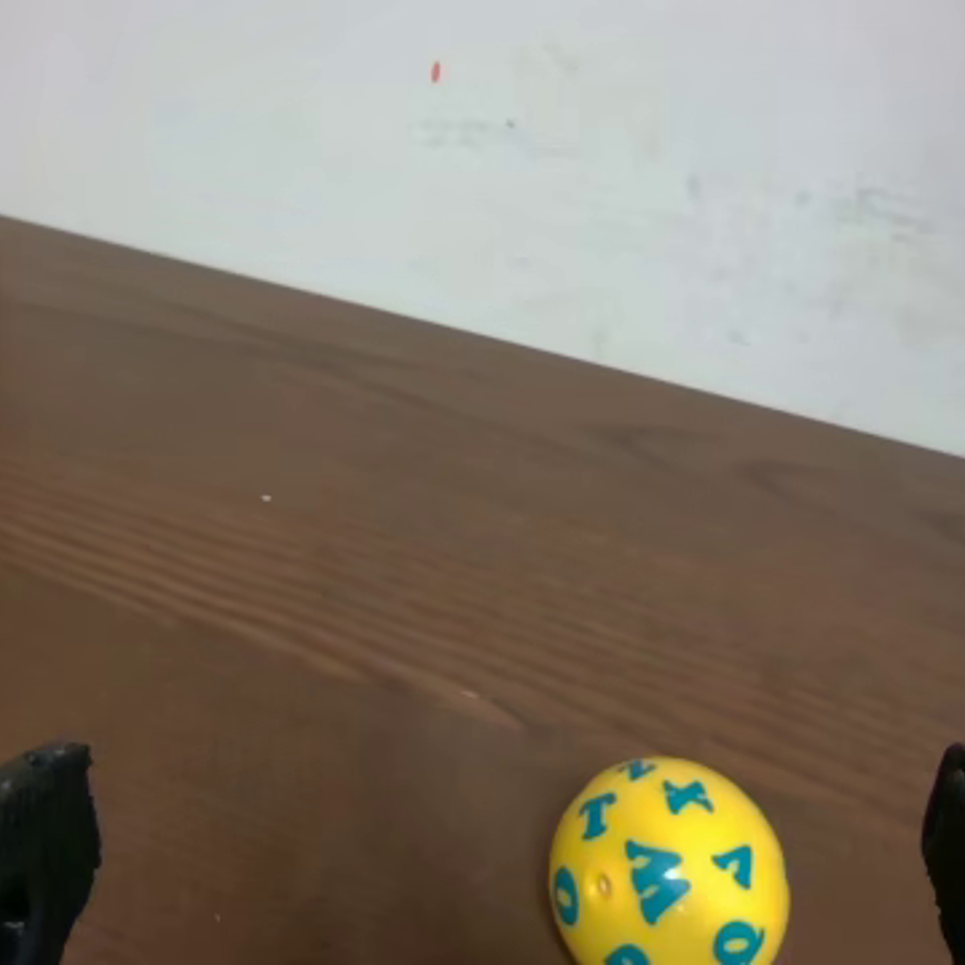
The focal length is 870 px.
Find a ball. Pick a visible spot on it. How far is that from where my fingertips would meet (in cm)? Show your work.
Where the fingertips would meet: at (492, 792), depth ≈ 9.5 cm
Ball: at (668, 867), depth ≈ 21.3 cm
Forward = object depth − fingertip depth = 21.3 − 9.5 = 11.8 cm
Right of the fingertips ≈ 4.2 cm
Down from the fingertips ≈ 6.0 cm
Distance = √(forward² + right² + down²) = √(11.8² + 4.2² + 6.0²) = 13.9 cm
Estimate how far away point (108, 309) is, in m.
0.561
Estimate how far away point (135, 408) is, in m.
0.464
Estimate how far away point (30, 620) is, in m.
0.324
